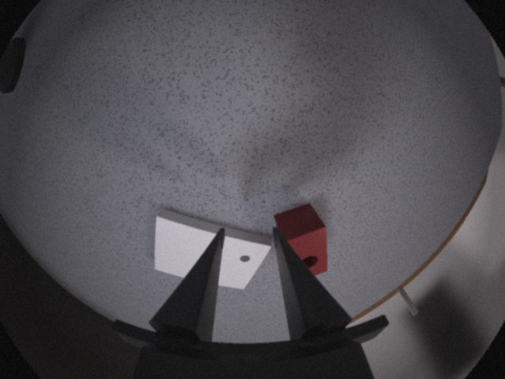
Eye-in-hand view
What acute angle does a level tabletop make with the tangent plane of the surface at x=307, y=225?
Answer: about 90 deg
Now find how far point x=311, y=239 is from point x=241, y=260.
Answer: about 8 cm
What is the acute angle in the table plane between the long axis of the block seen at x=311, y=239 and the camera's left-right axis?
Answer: about 72 deg
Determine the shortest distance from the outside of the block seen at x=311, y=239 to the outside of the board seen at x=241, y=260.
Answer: about 1 cm
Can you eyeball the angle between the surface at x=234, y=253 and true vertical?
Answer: about 90 deg
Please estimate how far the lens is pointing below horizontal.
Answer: about 63 deg
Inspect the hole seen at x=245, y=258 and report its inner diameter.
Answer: about 1 cm
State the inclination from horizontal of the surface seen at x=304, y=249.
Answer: about 0 deg
